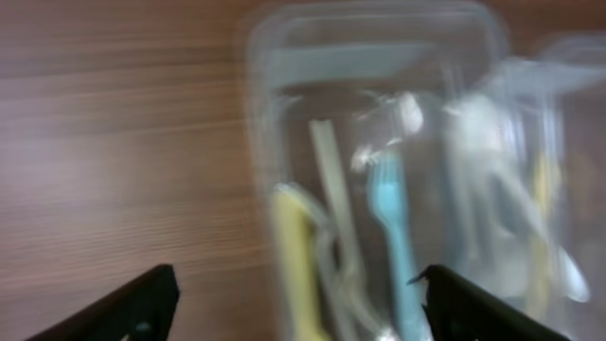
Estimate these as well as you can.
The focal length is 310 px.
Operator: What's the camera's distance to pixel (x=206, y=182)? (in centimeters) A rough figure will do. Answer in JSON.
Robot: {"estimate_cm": 22}
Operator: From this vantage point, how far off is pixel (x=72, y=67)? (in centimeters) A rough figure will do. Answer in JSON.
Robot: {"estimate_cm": 21}
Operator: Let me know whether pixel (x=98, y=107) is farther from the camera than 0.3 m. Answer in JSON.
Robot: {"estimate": false}
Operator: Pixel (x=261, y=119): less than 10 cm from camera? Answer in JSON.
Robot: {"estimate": false}
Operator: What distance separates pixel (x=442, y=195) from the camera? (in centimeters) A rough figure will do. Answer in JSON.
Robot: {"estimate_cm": 26}
